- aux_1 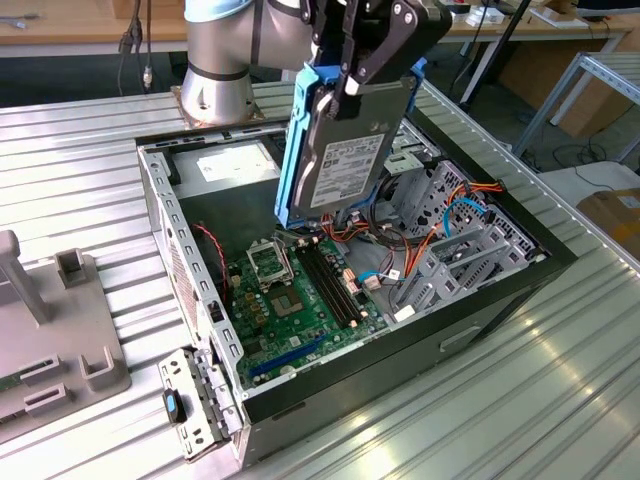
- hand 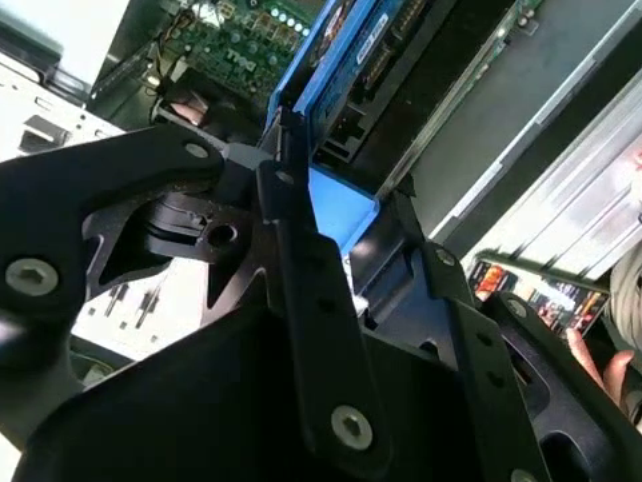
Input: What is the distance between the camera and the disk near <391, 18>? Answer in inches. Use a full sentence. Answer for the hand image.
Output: Along the camera's viewing axis, the disk near <391, 18> is 5.4 inches out.
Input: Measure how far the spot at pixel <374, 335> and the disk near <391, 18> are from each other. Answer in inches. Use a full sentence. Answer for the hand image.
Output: Measured point to point, the spot at pixel <374, 335> and the disk near <391, 18> are 3.5 inches apart.
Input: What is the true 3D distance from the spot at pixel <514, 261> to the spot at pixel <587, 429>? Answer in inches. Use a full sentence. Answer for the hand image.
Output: The vector from the spot at pixel <514, 261> to the spot at pixel <587, 429> has a length of 19.8 inches.
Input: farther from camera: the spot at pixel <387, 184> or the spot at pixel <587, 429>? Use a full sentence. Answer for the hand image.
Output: Between the spot at pixel <387, 184> and the spot at pixel <587, 429>, the greater distance from the camera belongs to the spot at pixel <387, 184>.
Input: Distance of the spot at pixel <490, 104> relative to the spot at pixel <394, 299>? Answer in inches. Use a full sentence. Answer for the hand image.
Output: The distance of the spot at pixel <394, 299> from the spot at pixel <490, 104> is about 12.9 inches.
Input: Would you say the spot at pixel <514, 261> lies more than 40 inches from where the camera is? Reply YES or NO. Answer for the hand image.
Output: NO
